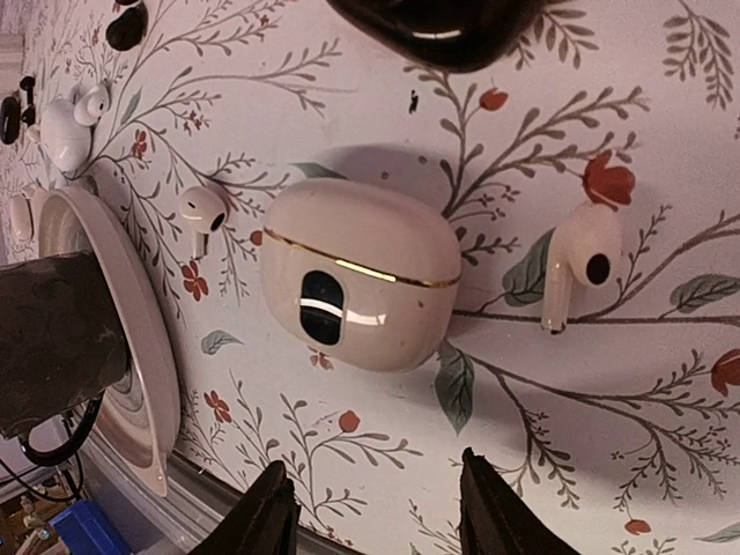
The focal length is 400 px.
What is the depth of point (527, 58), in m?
0.08
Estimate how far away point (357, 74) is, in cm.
9.7
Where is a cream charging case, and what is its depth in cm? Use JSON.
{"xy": [361, 260], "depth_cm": 8.3}
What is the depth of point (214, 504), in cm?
21.5
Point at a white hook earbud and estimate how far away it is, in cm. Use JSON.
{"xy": [204, 211], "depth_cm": 12.8}
